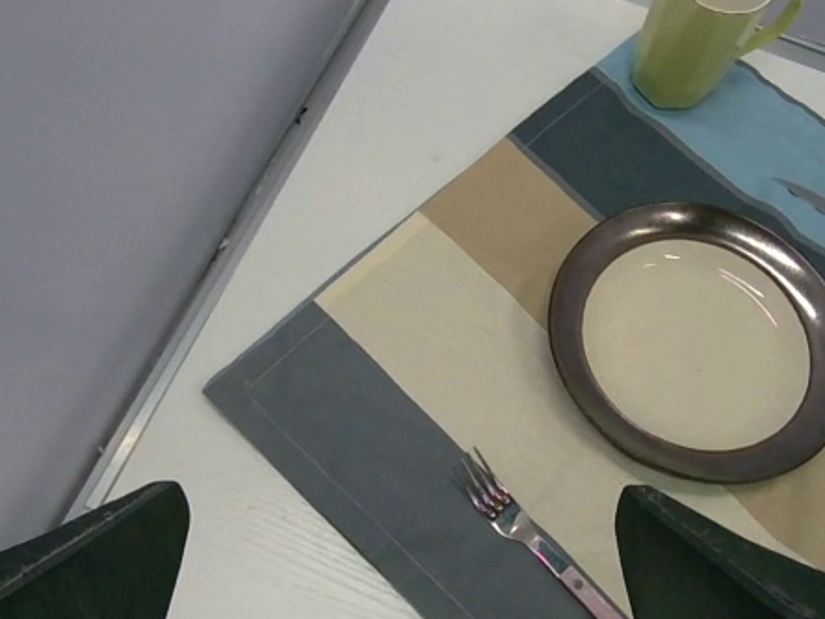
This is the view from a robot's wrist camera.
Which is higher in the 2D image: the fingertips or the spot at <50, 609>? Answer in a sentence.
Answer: In the 2D image, the fingertips appear higher than the spot at <50, 609>.
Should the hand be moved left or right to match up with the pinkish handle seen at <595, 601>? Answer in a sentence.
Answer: To reach the pinkish handle seen at <595, 601>, the hand has to go right.
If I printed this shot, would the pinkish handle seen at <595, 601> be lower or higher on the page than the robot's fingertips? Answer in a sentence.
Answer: The pinkish handle seen at <595, 601> is lower in the shot.
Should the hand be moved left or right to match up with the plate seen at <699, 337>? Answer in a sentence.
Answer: To reach the plate seen at <699, 337>, the hand has to go right.
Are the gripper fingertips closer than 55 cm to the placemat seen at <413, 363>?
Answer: Yes
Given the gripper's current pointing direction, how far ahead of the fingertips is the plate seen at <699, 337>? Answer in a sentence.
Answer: The plate seen at <699, 337> lies ahead of the gripper tips, along the gripper axis, by 30.0 cm.
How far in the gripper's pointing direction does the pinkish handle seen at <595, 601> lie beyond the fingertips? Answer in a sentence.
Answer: The forward offset of the pinkish handle seen at <595, 601> from the gripper's fingertips along the gripper's axis is 12.1 cm.
